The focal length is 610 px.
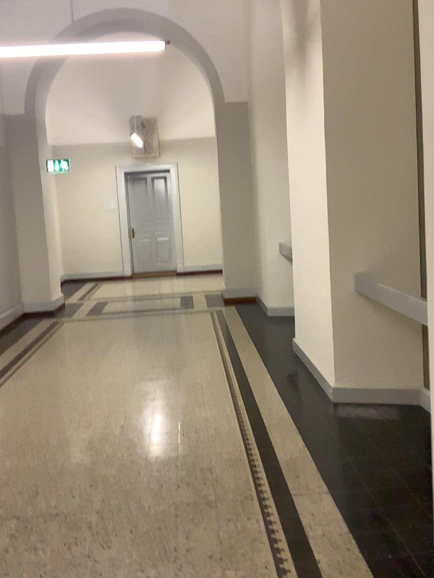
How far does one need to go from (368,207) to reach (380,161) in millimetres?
337

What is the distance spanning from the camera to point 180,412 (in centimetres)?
443

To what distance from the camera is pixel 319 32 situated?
439cm

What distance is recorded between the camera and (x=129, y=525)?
3.02 meters

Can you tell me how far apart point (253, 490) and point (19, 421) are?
1.89 metres

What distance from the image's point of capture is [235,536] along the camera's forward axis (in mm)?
2867

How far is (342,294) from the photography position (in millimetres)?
4580

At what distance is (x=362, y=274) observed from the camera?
4514 mm

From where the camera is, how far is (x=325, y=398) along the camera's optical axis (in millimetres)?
4541

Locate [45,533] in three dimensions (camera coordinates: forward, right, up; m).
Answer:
(2.99, -0.82, -1.16)

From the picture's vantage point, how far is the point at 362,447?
373 cm

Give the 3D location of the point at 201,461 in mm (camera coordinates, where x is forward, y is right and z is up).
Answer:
(3691, -94, -1017)

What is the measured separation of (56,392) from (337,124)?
116 inches

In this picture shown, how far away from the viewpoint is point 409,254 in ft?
14.6

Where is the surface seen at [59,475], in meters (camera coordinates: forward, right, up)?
(3.59, -0.91, -1.08)
